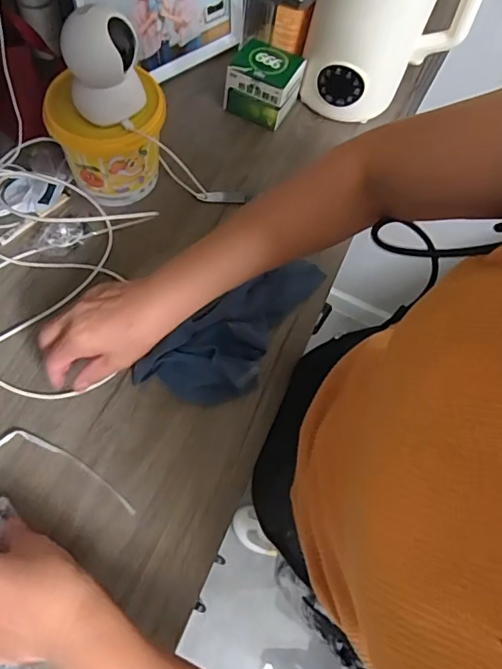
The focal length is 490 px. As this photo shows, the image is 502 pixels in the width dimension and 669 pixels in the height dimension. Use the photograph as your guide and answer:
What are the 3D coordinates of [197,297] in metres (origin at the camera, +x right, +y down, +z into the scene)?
(-0.048, -0.035, 0.414)

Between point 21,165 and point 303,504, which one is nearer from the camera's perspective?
point 303,504

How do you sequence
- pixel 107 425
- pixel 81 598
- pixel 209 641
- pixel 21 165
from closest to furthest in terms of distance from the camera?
pixel 81 598 < pixel 107 425 < pixel 21 165 < pixel 209 641

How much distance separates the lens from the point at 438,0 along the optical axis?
1.826ft

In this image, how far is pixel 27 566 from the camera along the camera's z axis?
14.03 inches

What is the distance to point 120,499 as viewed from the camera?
478 millimetres

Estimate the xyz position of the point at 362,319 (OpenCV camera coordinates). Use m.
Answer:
(0.338, -0.064, 1.571)

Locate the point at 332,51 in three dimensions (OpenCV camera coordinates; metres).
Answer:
(0.105, -0.371, 0.595)

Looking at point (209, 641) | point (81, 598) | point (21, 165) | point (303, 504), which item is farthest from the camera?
point (209, 641)

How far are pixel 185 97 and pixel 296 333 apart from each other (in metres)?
0.392

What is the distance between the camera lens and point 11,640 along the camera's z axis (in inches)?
13.76

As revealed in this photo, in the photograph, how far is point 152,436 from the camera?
1.655ft

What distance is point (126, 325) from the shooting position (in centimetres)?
40.5

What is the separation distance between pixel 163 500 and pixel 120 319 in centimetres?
18.8

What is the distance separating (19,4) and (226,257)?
52.6 centimetres

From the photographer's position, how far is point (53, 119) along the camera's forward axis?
0.470m

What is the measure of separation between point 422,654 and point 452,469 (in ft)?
0.259

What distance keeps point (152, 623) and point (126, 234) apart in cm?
39.5

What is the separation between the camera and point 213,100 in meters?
0.696

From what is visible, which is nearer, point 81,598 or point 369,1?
point 81,598

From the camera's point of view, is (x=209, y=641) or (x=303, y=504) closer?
(x=303, y=504)

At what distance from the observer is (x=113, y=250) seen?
56.9 cm

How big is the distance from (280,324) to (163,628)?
30.4 centimetres
